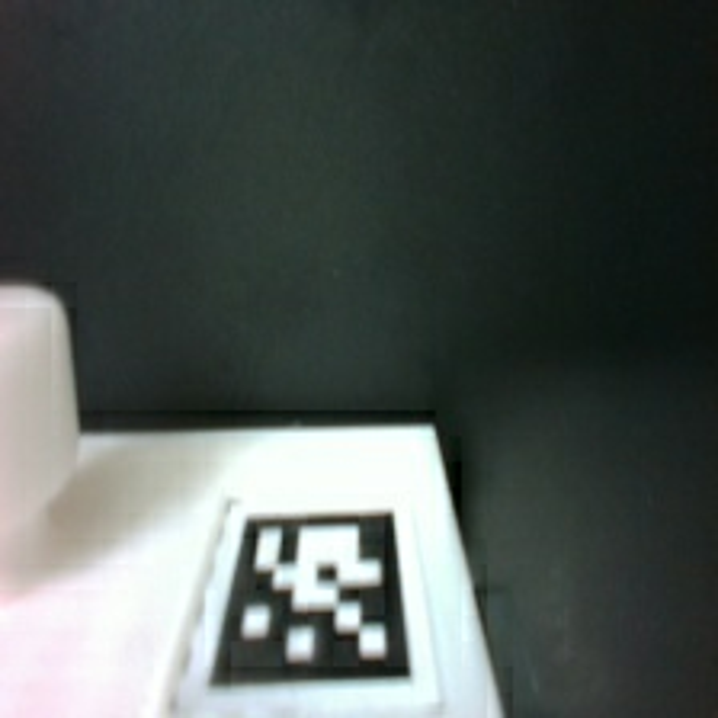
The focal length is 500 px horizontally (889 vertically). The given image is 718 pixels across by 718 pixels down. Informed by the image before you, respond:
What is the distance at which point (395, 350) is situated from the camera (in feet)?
0.296

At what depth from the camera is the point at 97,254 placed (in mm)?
86

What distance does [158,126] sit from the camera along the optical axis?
3.26 inches

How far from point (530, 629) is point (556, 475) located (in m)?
0.019

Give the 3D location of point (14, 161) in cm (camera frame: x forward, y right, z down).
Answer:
(8.3, -5.7, -1.8)

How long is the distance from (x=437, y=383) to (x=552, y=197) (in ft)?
0.087

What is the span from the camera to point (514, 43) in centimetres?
8.2

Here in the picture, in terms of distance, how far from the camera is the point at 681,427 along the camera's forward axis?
94 mm

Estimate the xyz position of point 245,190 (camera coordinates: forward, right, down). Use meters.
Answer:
(0.085, -0.020, -0.015)

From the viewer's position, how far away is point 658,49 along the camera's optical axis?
0.083 metres

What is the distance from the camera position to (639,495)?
0.096 metres

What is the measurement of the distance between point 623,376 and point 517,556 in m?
0.027

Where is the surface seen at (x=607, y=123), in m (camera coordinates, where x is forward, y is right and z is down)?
(0.085, 0.041, -0.022)

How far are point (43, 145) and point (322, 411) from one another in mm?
52

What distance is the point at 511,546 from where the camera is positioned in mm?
97

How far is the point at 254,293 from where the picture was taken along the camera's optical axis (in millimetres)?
88

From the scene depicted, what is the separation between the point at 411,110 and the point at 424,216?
0.010 metres
